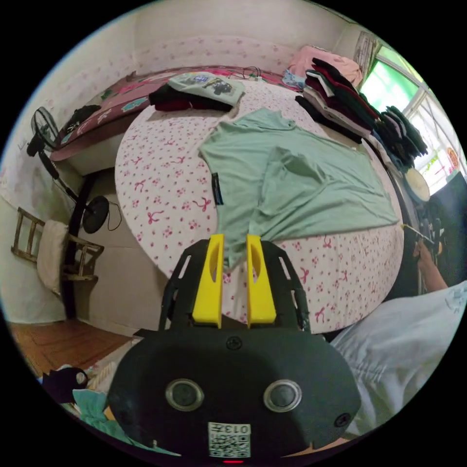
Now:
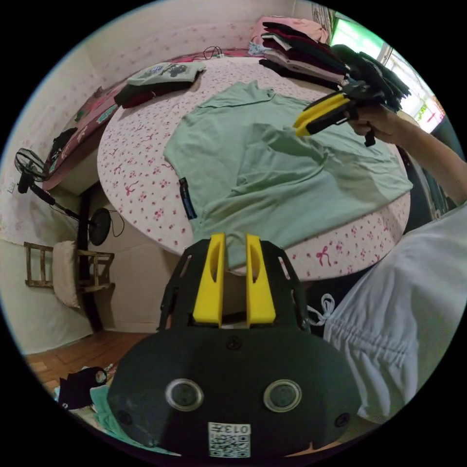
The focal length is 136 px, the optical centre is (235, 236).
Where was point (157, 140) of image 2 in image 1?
[189, 167]
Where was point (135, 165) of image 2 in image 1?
[161, 189]
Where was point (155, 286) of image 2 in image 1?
[140, 291]
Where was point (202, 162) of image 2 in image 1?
[235, 213]
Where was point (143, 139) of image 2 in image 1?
[172, 158]
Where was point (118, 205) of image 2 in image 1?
[136, 230]
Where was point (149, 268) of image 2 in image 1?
[137, 272]
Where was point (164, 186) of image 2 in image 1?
[193, 228]
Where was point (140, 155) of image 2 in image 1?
[168, 178]
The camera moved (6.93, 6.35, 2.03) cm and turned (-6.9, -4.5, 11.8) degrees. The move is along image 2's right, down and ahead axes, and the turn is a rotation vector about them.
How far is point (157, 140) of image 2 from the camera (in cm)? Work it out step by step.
Same point in image 1: (189, 167)
Lens distortion: too large to triangulate
Depth: about 24.7 cm
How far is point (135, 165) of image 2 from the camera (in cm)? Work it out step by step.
Same point in image 1: (161, 189)
Lens distortion: too large to triangulate
Depth: about 23.5 cm
